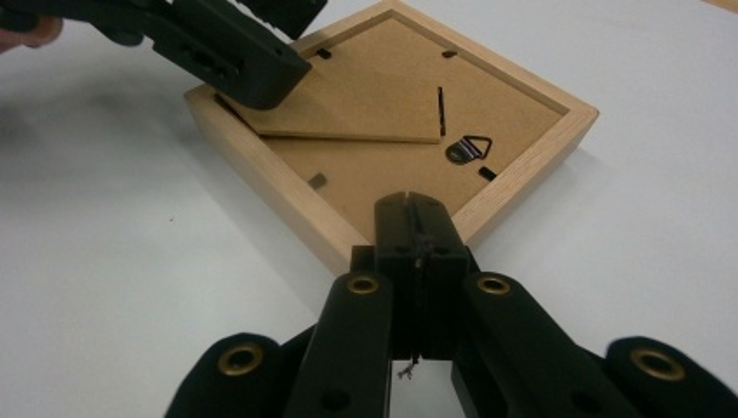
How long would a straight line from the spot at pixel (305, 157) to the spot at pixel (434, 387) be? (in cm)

Looks like 8.9 cm.

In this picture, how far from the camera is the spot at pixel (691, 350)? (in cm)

The spot at pixel (691, 350) sits about 12.9 cm away.

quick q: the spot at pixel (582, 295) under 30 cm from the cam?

yes

